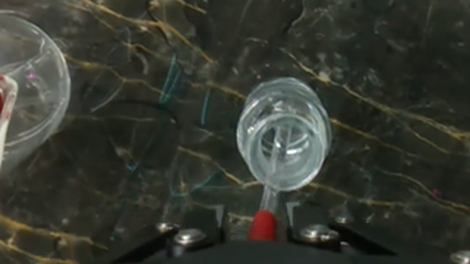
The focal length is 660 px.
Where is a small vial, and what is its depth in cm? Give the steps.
Location: (284, 129)
Opposite edges: (258, 87), (309, 179)
Apparent size = √((309 - 258)² + (179 - 87)²) = 105 px
Real size ≈ 5.8 cm
Distance = focal length × real size / apparent size = 660 × 5.8 / 105 = 36.5 cm
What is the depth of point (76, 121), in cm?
37.2
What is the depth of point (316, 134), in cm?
36.4
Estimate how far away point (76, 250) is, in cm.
38.0
